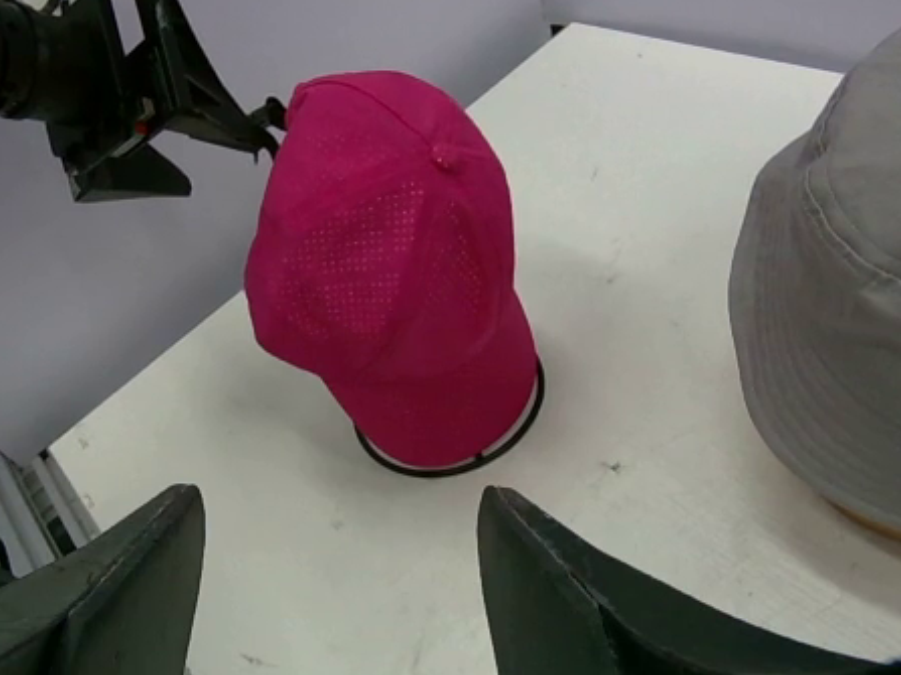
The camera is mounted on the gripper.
**If the pink cap located at 381,252 is dragged toward the grey hat, which side of the pink cap located at 381,252 leads, left or right?**
right

**From the camera's view, which side of the pink cap located at 381,252 should you push, left or right, to slide it toward the grey hat?**
left

